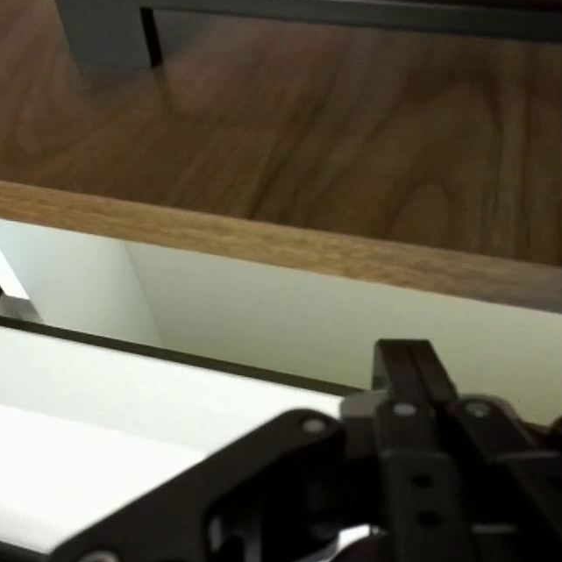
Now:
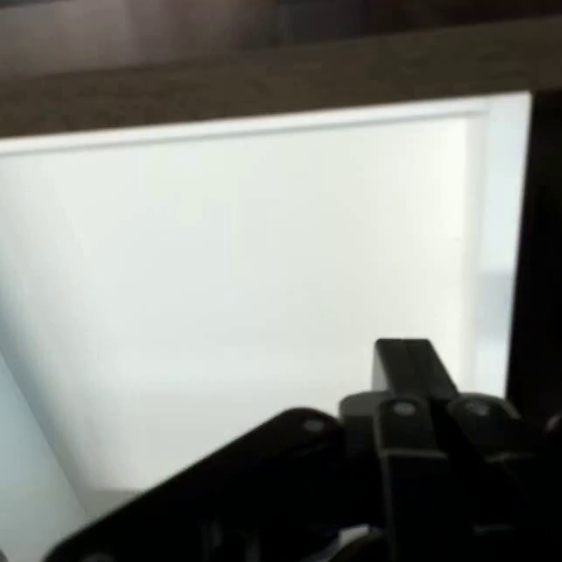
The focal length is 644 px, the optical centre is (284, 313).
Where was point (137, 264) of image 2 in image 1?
out of view
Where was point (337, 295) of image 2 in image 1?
out of view
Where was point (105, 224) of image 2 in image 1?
out of view
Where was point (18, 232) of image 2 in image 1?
out of view
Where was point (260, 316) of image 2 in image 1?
out of view
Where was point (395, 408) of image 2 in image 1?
on the gripper
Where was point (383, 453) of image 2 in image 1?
on the gripper
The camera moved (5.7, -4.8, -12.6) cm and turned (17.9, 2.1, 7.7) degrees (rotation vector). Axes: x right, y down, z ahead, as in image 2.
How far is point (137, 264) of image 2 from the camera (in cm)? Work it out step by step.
Same point in image 1: out of view, so can't triangulate
Depth by eye ≈ 36.5 cm
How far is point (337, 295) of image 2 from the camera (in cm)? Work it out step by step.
Same point in image 1: out of view, so can't triangulate
Depth by eye ≈ 35.4 cm
